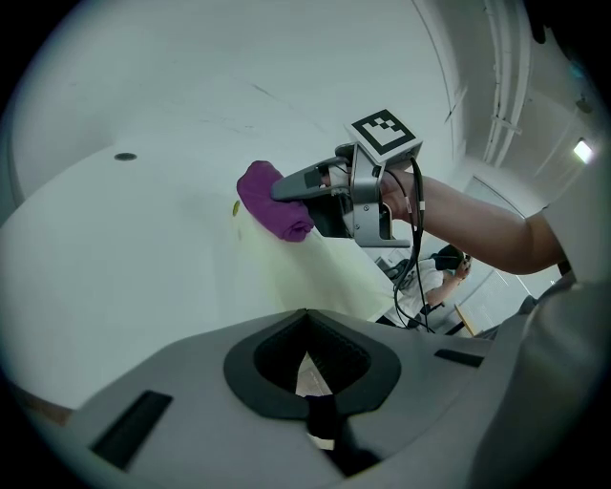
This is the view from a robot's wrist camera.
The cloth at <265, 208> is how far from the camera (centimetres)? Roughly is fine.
Approx. 20 centimetres

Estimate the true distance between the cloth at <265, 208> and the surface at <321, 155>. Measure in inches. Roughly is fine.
Approx. 22 inches

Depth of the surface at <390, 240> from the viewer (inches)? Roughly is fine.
Approx. 6 inches

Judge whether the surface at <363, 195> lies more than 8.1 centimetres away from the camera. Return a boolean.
True

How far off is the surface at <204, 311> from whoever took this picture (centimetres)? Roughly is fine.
Approx. 13 centimetres

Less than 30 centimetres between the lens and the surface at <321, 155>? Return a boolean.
False

